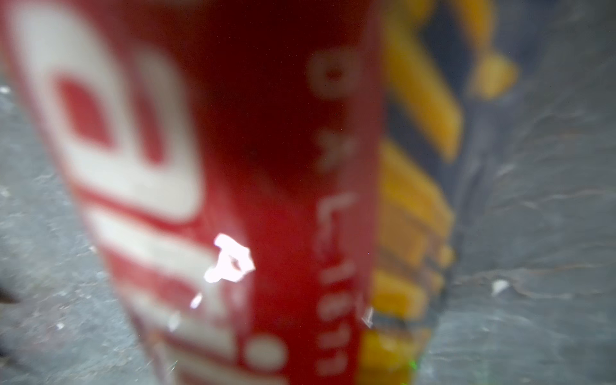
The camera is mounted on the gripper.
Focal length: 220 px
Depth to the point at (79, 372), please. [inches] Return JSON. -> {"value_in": 7.1}
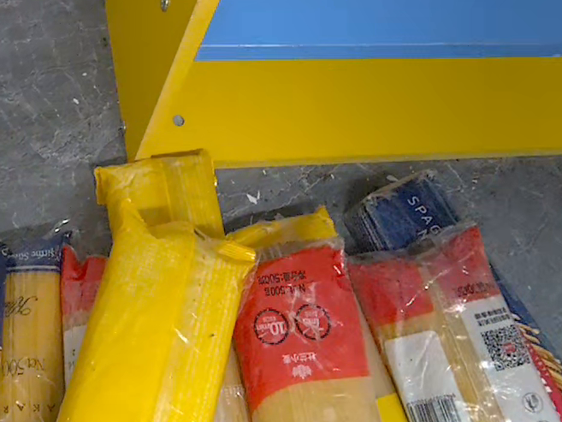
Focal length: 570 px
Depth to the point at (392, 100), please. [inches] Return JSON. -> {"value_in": 22.1}
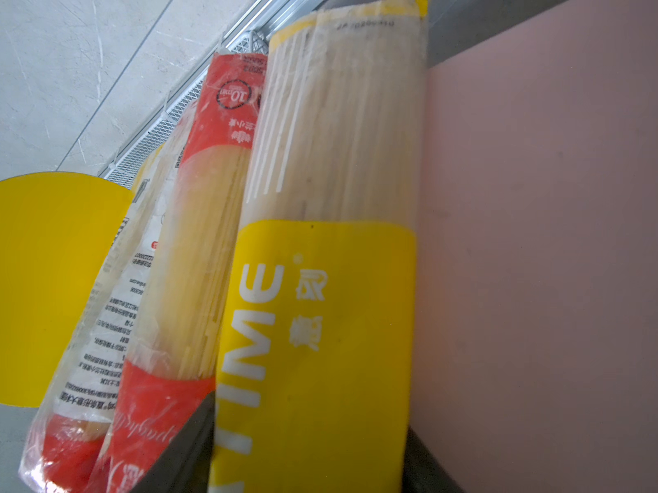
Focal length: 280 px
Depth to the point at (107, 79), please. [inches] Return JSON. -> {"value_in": 12.0}
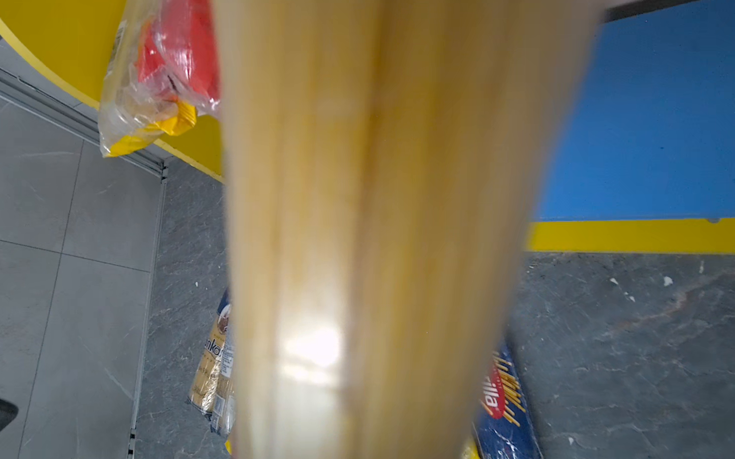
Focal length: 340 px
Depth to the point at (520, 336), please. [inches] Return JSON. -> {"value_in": 18.9}
